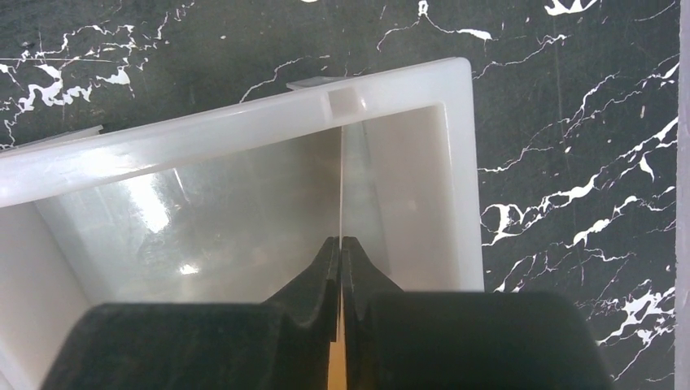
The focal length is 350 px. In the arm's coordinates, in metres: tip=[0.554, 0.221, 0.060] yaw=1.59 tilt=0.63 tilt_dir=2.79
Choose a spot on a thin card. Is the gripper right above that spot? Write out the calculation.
Thin card: pixel (342, 183)
Going straight down, the gripper lands at: (325, 219)
Error right in the image ≈ 0.008 m
Error up in the image ≈ 0.019 m
Image right, in the arm's axes = (cos(yaw), sin(yaw)) = (cos(1.59), sin(1.59)) = (-0.019, 1.000)
Image up, in the arm's axes = (-sin(yaw), cos(yaw)) = (-1.000, -0.019)
Move = error right × image right + error up × image up = 0.008 × (-0.019, 1.000) + 0.019 × (-1.000, -0.019) = (-0.019, 0.008) m
New position = tip + move = (0.554, 0.221) + (-0.019, 0.008) = (0.535, 0.229) m
Length of the move = √((-0.019)² + 0.008²) = 0.021 m
Lined up (within 0.02 m)? 0.021 ≥ 0.02, so no
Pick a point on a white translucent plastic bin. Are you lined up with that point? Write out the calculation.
White translucent plastic bin: pixel (244, 122)
Going straight down, the gripper lands at: (325, 219)
Error right in the image ≈ -0.035 m
Error up in the image ≈ 0.055 m
Image right, in the arm's axes = (cos(yaw), sin(yaw)) = (cos(1.59), sin(1.59)) = (-0.019, 1.000)
Image up, in the arm's axes = (-sin(yaw), cos(yaw)) = (-1.000, -0.019)
Move = error right × image right + error up × image up = -0.035 × (-0.019, 1.000) + 0.055 × (-1.000, -0.019) = (-0.054, -0.036) m
New position = tip + move = (0.554, 0.221) + (-0.054, -0.036) = (0.500, 0.185) m
Length of the move = √((-0.054)² + (-0.036)²) = 0.065 m
Lined up (within 0.02 m)? 0.065 ≥ 0.02, so no
